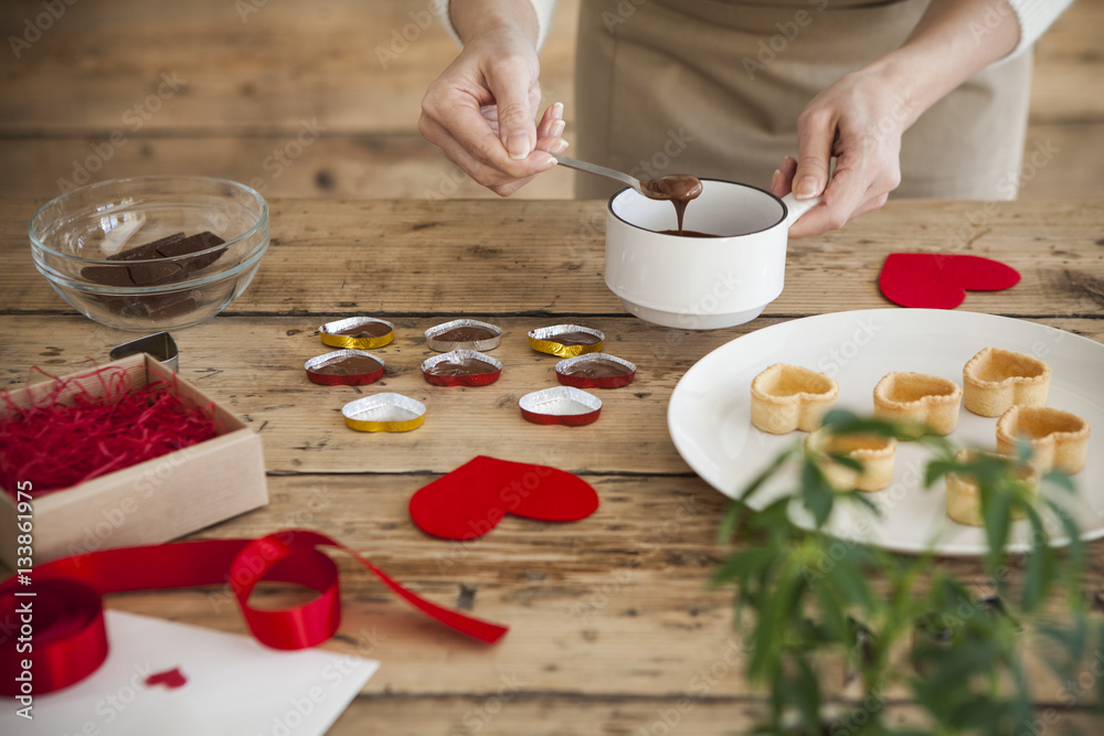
The z-distance from the camera to the heart-shaped tart shell at [1046, 437] is 26 inches.
The small red felt heart at [498, 497] sits 27 inches from the camera.
Comparing the metal spoon at [646, 187] with point [312, 552], the object at greater depth is the metal spoon at [646, 187].
